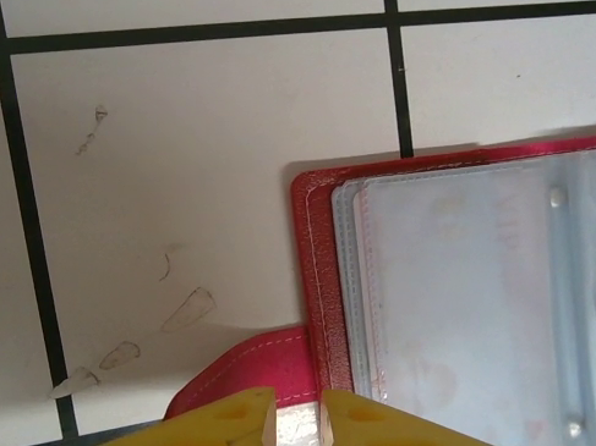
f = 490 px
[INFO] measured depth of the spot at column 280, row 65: 12.8 cm
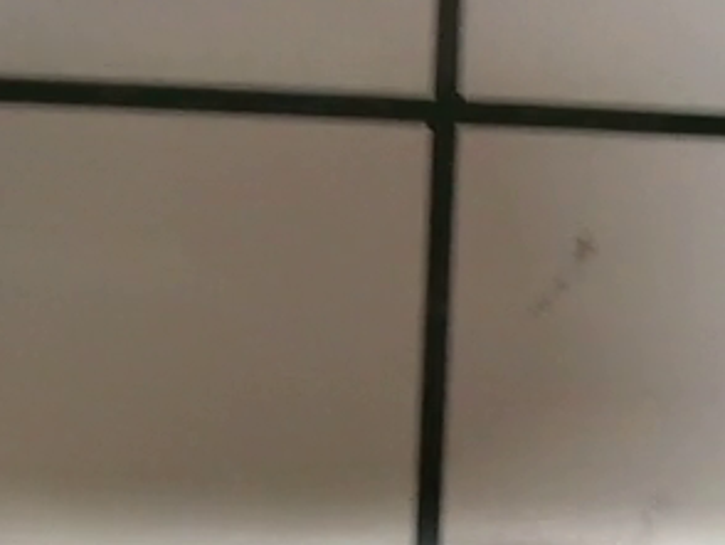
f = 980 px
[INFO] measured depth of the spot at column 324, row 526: 13.4 cm
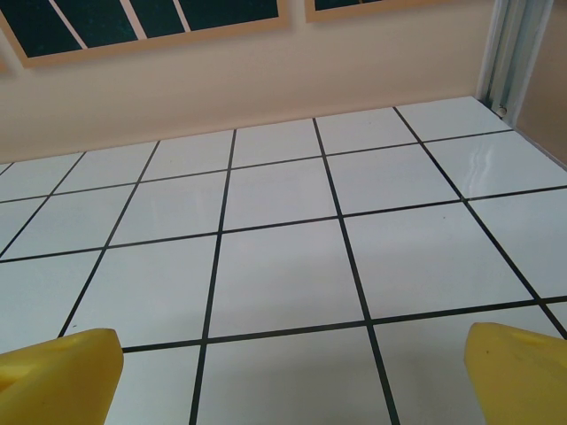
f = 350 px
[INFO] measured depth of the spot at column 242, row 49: 41.6 cm
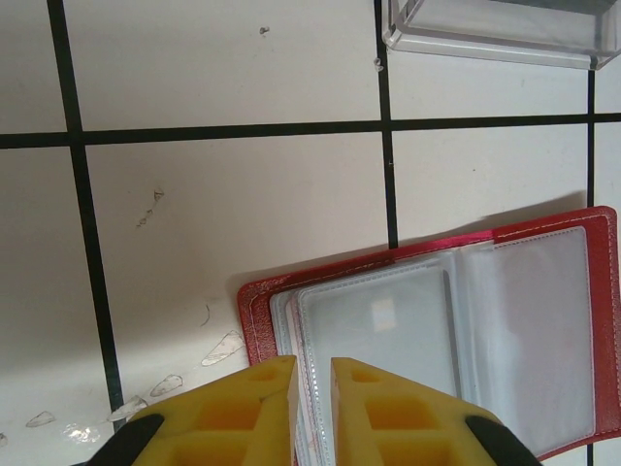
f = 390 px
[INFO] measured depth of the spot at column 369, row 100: 13.5 cm
